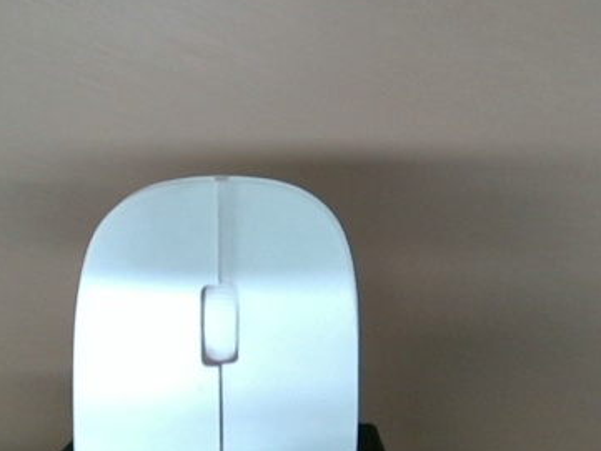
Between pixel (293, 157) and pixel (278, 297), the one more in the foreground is pixel (278, 297).
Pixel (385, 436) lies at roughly 22.1 cm from the camera.
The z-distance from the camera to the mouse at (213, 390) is 12.9 cm.
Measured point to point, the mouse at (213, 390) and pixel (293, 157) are 9.1 cm apart.
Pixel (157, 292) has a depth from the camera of 12.8 cm.
